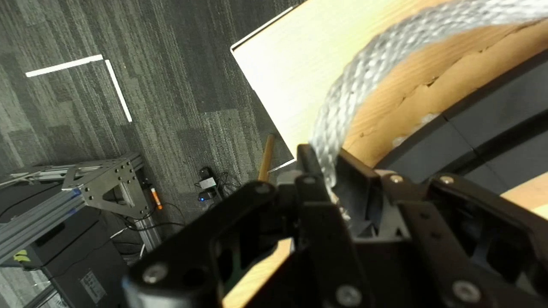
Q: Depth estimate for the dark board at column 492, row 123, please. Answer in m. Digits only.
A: 0.196
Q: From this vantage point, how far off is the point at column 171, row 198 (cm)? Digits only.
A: 158.2
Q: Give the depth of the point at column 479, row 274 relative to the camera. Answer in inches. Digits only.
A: 2.8
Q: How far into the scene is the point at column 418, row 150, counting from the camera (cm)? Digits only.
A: 21.5
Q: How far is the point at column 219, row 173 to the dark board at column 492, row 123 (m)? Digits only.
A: 1.308
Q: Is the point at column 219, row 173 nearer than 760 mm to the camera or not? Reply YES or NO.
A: NO.
